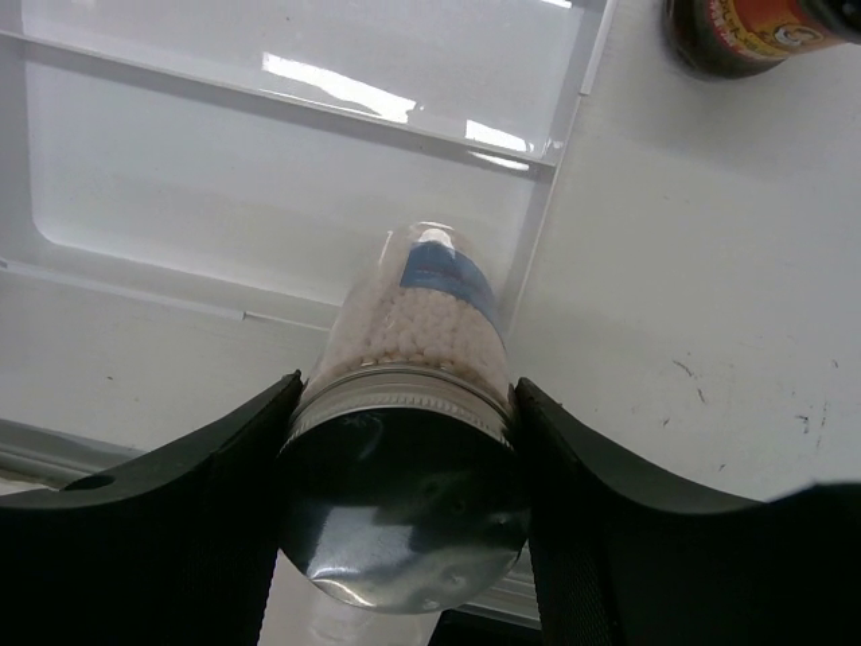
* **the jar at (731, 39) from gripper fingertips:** 193 mm
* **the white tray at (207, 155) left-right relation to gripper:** Left
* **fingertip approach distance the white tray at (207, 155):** 159 mm
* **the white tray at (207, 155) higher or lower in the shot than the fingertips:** Higher
